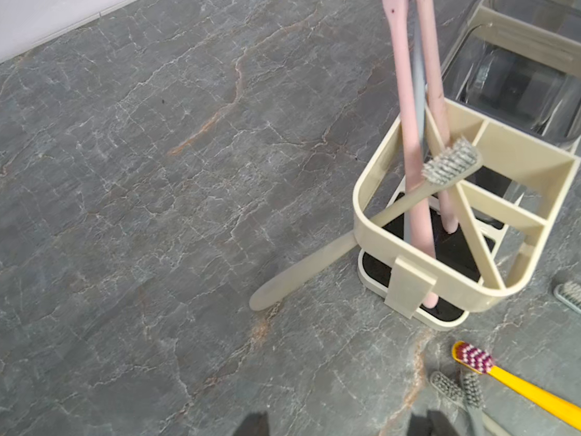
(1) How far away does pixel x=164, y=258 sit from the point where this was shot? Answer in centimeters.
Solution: 28.9
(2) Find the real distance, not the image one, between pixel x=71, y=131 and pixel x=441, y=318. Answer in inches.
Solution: 14.0
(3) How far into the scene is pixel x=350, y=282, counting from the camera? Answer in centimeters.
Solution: 25.1
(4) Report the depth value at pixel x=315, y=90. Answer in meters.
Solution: 0.321
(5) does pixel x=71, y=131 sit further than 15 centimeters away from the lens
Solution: yes
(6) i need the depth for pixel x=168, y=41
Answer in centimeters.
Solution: 37.8
